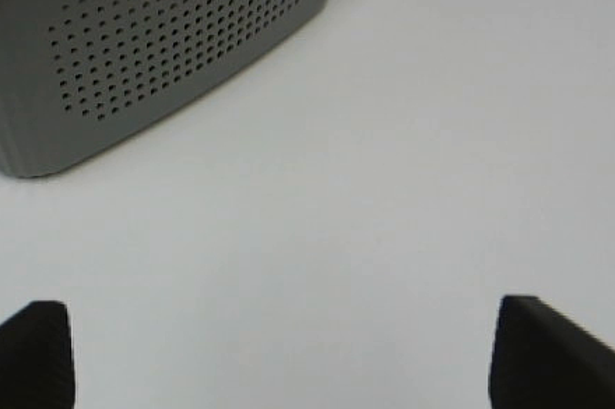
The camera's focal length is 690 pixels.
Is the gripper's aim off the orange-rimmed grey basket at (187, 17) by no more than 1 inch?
nope

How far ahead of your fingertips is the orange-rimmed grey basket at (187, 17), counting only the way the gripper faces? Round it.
about 36 centimeters

